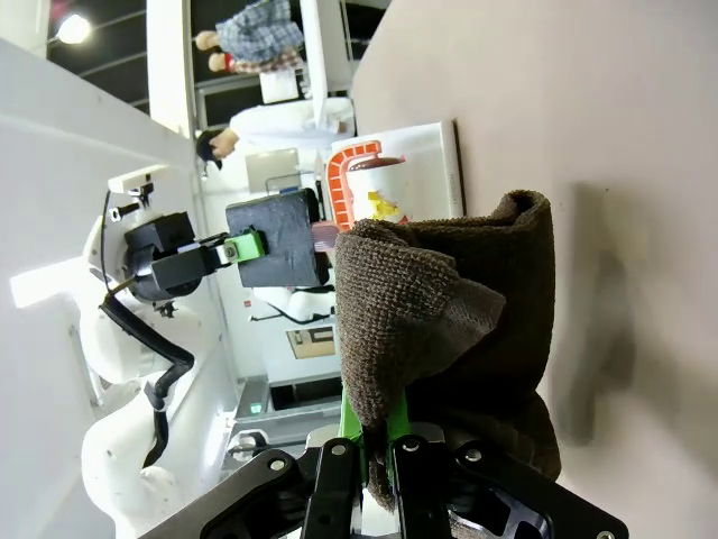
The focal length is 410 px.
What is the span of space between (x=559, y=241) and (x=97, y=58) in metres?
5.66

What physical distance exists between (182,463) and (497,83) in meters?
3.97

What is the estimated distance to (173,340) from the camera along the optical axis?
47.0cm

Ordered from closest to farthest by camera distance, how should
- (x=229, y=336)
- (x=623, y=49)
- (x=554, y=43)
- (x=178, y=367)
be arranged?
(x=623, y=49), (x=554, y=43), (x=178, y=367), (x=229, y=336)

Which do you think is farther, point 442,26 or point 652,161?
point 442,26

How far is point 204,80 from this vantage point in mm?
4631

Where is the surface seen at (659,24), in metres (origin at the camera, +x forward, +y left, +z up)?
(0.092, -0.103, 0.087)

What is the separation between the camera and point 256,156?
492.0 centimetres

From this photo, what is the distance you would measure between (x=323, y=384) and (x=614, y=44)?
18.904ft

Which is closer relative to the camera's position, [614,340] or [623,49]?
[623,49]

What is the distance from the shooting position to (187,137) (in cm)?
471.4

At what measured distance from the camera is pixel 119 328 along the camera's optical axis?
1.315 feet

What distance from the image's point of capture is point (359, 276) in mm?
126

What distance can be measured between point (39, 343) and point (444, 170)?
2.42 metres

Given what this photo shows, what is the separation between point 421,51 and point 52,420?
2455mm

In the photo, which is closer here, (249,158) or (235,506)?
(235,506)

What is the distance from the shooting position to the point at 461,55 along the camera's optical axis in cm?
25.7

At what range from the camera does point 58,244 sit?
211.3 cm

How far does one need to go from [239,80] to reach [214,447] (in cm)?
454.3

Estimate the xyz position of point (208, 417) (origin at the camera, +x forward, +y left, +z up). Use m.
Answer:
(4.289, 1.718, -1.587)

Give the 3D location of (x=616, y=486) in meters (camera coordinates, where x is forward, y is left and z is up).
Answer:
(0.154, -0.127, -0.102)

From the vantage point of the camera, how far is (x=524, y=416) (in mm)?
159

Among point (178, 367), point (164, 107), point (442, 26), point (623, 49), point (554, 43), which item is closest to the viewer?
point (623, 49)
